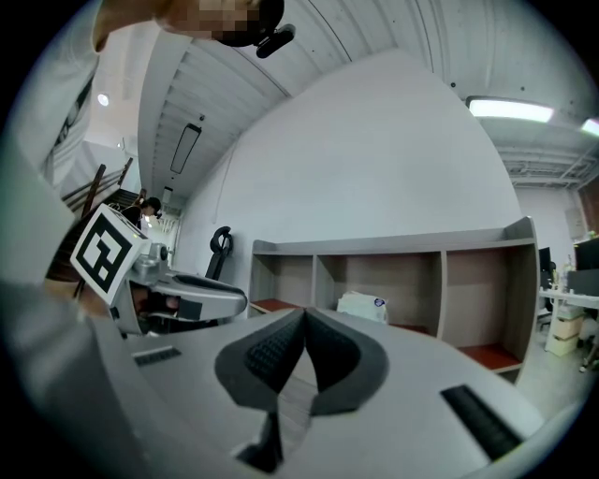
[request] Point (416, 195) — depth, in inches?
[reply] 14.0 inches or so.
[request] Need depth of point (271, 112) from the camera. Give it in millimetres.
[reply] Its depth is about 1144 millimetres.
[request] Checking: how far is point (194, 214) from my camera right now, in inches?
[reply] 85.1 inches from the camera.
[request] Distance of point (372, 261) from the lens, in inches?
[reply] The depth is 16.2 inches.
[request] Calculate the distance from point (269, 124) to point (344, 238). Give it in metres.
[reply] Somewhere around 1.306 metres.
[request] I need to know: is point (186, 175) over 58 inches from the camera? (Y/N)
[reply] Y
